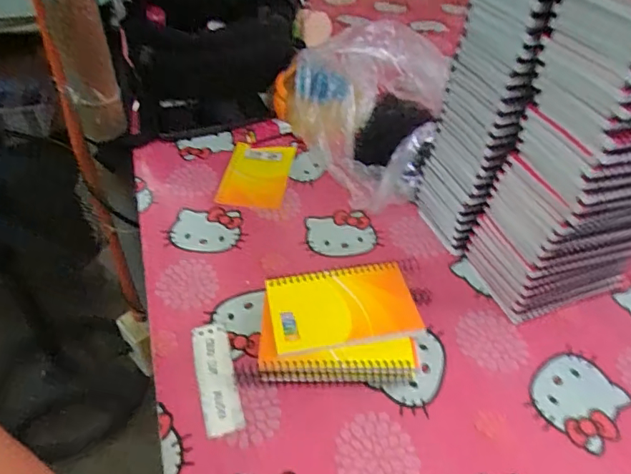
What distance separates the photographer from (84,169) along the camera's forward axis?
2.382ft

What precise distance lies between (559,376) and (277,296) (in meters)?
0.261

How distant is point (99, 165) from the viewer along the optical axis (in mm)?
692

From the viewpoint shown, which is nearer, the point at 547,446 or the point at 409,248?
the point at 547,446

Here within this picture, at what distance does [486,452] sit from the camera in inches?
15.06

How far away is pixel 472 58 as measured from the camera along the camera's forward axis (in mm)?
450

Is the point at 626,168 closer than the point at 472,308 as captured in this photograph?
Yes

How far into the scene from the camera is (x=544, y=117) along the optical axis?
412 mm

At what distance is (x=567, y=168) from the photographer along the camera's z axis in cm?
43.0

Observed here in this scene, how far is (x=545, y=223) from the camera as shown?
1.381 feet

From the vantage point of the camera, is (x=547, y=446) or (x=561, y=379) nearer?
(x=547, y=446)

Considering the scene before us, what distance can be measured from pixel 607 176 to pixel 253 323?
0.322 metres

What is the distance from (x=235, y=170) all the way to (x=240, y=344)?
25.0cm

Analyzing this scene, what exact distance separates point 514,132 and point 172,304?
0.360 m

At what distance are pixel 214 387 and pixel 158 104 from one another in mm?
489

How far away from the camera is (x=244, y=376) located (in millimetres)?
417

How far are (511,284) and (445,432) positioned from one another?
0.155 m

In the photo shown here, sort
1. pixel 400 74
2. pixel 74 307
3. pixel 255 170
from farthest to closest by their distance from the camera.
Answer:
pixel 74 307
pixel 400 74
pixel 255 170

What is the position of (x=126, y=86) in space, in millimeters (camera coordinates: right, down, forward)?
(-277, -221, 716)

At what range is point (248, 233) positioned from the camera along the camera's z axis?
0.554 meters

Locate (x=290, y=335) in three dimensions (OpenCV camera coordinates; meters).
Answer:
(-0.021, 0.085, 0.423)

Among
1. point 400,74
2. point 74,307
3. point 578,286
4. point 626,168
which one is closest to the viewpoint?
point 626,168

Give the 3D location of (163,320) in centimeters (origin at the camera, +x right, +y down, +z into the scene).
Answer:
(-14.6, 8.0, 47.0)
